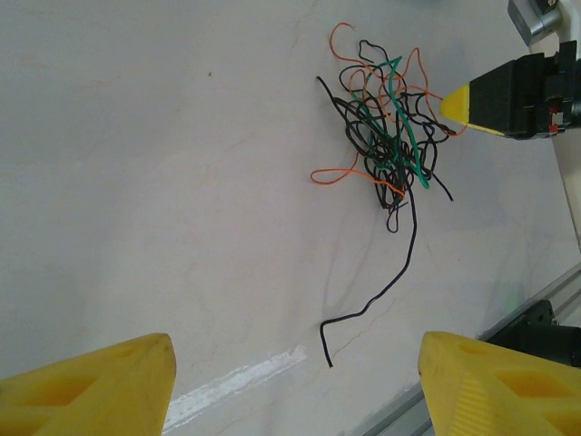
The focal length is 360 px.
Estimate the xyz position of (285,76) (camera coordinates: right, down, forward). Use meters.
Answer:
(-0.005, -0.125, 0.317)

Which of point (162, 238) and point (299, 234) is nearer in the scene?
point (162, 238)

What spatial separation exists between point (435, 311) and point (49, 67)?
0.397m

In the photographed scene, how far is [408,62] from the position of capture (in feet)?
1.403

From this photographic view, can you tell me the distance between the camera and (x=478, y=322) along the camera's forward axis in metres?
0.427

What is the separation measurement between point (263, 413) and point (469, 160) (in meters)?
0.399

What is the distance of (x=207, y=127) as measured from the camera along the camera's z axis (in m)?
0.268

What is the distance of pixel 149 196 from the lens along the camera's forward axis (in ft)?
0.776

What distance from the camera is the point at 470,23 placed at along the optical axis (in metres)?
0.535

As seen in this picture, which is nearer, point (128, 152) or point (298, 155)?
point (128, 152)

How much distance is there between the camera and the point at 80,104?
221mm

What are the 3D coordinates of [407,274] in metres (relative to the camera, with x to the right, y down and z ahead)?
(0.119, 0.059, 0.367)

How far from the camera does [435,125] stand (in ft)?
1.437

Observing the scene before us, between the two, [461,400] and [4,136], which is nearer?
[461,400]

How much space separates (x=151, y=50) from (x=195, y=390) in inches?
9.30

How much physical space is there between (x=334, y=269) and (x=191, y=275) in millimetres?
128

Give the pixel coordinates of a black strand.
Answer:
[387,287]

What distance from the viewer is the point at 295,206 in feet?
0.990
